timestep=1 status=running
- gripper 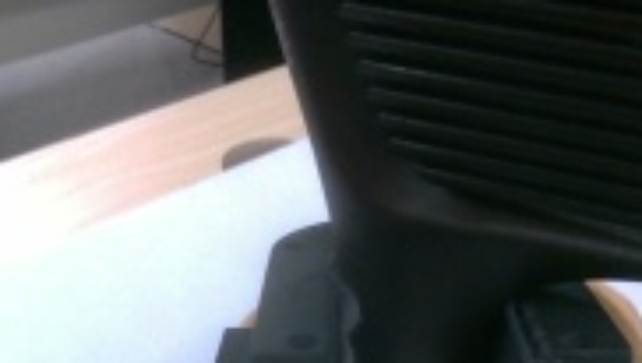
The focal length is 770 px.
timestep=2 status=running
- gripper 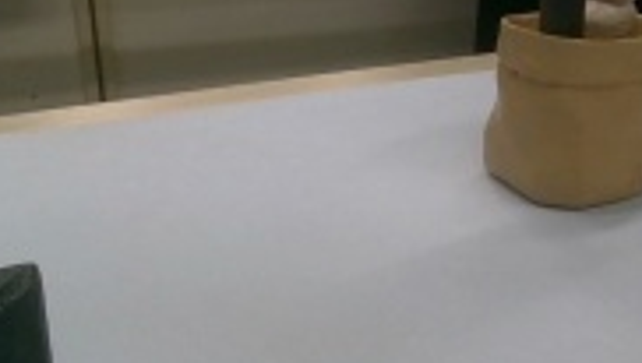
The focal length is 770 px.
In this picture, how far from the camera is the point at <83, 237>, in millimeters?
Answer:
about 317mm
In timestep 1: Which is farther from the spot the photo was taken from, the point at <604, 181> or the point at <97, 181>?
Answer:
the point at <97, 181>
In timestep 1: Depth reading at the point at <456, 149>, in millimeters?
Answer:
about 79mm
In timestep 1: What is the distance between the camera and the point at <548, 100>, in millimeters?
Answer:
about 73mm
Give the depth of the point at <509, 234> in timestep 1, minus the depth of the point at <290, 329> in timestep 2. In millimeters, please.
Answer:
-181mm
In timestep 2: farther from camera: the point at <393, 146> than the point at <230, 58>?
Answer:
no
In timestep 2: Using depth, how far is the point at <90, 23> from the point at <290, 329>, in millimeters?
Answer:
about 1323mm
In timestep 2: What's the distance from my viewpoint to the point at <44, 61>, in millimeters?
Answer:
about 1449mm
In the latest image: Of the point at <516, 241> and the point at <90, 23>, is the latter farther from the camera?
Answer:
yes
